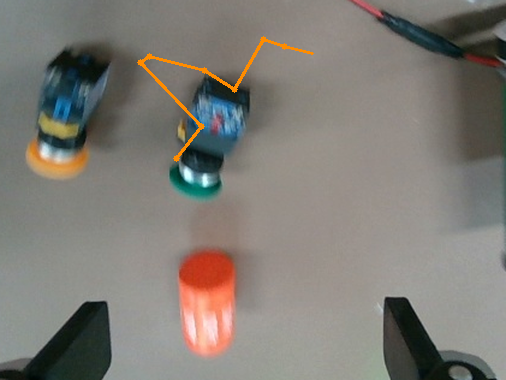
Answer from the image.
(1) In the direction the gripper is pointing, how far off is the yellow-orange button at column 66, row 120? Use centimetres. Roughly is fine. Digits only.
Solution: 12
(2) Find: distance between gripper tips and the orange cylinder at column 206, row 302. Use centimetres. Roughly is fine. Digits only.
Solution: 22
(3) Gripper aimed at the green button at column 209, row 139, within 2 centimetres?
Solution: Nope.
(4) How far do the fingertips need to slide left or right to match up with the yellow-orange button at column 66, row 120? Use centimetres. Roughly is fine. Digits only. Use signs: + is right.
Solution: -12
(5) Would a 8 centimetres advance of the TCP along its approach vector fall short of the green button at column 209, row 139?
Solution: Yep.
